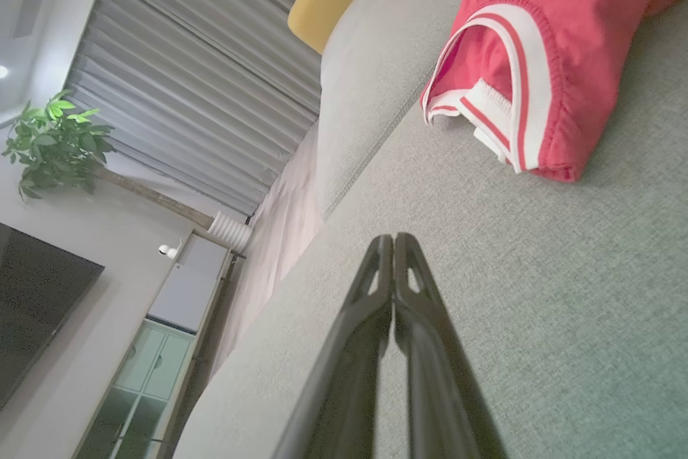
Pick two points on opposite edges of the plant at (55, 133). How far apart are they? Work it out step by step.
True size: about 71.8 cm
Edge pixels: (52, 97), (62, 189)
Apparent size = sqrt((62 - 52)^2 + (189 - 97)^2) = 93 px
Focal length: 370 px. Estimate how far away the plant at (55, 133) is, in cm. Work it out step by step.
Distance = focal length * true size / apparent size = 370 * 71.8 / 93 = 285.7 cm
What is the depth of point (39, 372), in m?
1.981
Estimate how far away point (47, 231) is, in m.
2.579
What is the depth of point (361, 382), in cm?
6.5
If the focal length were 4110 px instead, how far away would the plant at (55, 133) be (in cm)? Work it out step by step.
Distance = focal length * true size / apparent size = 4110 * 71.8 / 93 = 3173.1 cm
